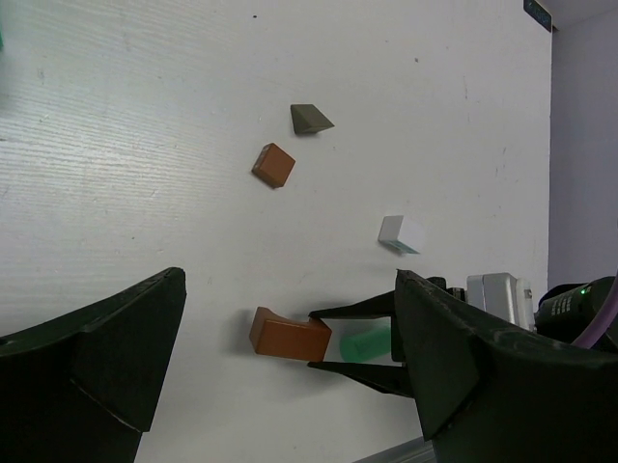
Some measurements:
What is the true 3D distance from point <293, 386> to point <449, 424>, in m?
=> 0.297 m.
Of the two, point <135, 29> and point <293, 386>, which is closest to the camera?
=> Point <135, 29>.
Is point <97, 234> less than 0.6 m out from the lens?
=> Yes.
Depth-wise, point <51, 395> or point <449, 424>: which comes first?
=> Point <51, 395>.
